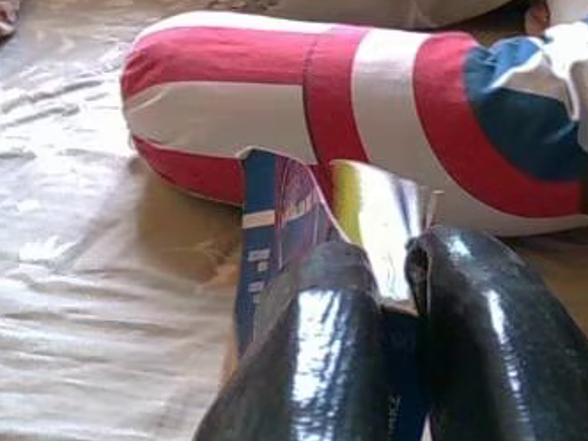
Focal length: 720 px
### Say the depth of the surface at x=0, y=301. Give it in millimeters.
Looks like 694 mm.

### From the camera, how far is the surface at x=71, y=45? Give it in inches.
Maybe 47.5 in.

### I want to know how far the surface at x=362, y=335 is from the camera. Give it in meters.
0.068 m from the camera.

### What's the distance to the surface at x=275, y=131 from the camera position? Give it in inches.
The depth is 27.1 in.

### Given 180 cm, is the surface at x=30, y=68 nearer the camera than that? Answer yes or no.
Yes

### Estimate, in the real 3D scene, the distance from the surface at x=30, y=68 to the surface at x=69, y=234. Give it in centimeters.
45.6 cm or so.

